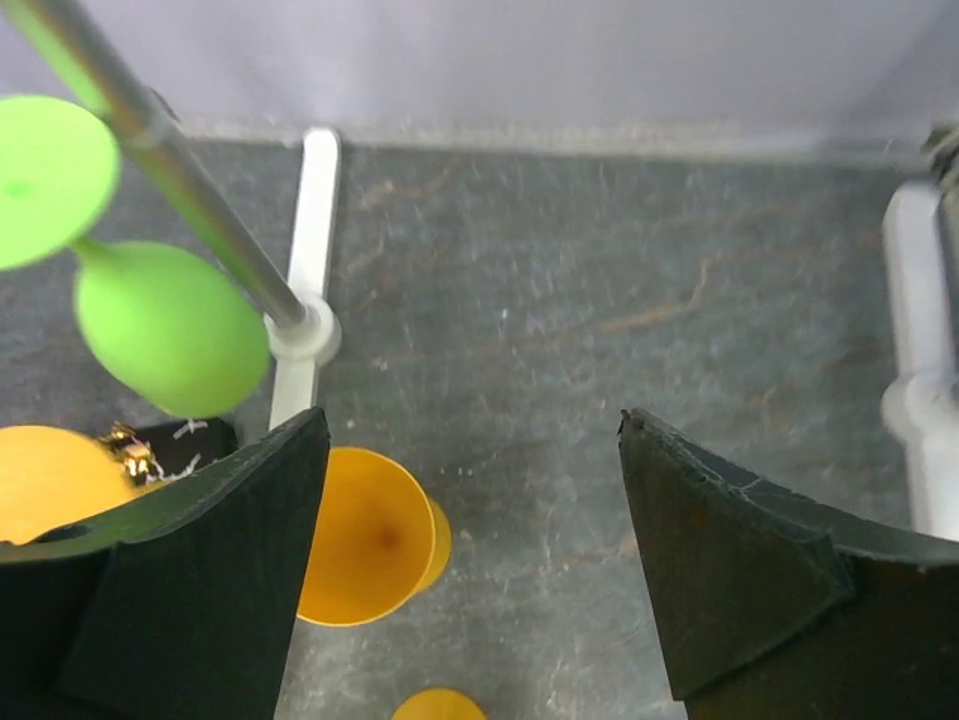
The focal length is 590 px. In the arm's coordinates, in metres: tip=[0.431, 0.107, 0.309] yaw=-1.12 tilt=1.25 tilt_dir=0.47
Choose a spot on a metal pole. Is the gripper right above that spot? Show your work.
Metal pole: pixel (62, 30)
Where the gripper would land: (493, 529)
Offset right in the picture ≈ -0.131 m
Offset up in the picture ≈ 0.128 m
Picture right, in the arm's axes = (cos(yaw), sin(yaw)) = (cos(-1.12), sin(-1.12)) = (0.436, -0.900)
Picture up, in the arm's axes = (-sin(yaw), cos(yaw)) = (0.900, 0.436)
Move = offset right × picture right + offset up × picture up = -0.131 × (0.436, -0.900) + 0.128 × (0.900, 0.436) = (0.058, 0.174) m
New position = tip + move = (0.431, 0.107) + (0.058, 0.174) = (0.489, 0.281) m
Distance to move = √(0.058² + 0.174²) = 0.183 m
Lined up (within 0.02 m)? 0.183 ≥ 0.02, so no
